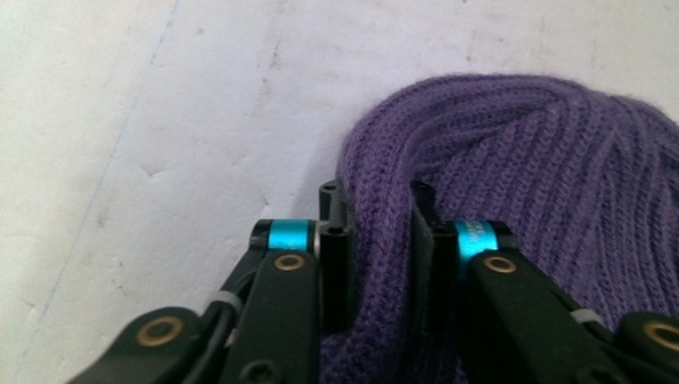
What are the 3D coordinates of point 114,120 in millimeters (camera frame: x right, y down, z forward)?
(-73, -23, 112)

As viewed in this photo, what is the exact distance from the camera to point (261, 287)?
64 mm

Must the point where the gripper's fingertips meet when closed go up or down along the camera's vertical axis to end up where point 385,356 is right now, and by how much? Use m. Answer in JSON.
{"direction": "down", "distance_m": 0.031}

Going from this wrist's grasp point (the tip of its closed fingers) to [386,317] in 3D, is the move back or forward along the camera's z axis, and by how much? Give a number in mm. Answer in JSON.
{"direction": "back", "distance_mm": 32}

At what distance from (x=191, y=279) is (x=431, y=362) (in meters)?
0.072

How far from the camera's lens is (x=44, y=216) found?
10.4cm

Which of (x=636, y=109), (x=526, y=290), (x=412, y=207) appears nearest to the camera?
(x=526, y=290)

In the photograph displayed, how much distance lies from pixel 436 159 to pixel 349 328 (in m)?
0.053

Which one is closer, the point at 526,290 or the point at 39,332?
the point at 526,290

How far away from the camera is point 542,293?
6.2 centimetres

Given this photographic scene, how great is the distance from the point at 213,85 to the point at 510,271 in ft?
0.346

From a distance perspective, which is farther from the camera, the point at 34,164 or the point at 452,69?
the point at 452,69

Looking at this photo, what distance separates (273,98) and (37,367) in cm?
10.4

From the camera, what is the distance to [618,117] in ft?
0.358

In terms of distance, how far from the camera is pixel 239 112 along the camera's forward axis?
0.386 ft

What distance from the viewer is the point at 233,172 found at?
0.113 metres

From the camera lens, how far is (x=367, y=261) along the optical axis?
85 millimetres

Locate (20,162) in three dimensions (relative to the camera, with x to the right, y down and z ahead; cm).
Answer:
(-9.9, -0.9, 10.7)

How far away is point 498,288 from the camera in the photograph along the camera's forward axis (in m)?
0.064

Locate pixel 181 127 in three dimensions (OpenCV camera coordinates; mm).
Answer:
(-52, -21, 115)

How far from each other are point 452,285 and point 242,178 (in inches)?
2.81

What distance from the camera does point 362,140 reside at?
0.314ft

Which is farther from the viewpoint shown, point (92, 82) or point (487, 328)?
point (92, 82)

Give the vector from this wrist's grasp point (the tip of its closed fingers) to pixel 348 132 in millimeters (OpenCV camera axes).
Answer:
(-7, -28, 5)

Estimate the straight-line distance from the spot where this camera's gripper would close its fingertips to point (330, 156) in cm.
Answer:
2.3

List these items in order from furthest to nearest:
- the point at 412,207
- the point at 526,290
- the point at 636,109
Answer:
the point at 636,109 > the point at 412,207 > the point at 526,290

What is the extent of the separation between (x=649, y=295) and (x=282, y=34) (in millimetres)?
138
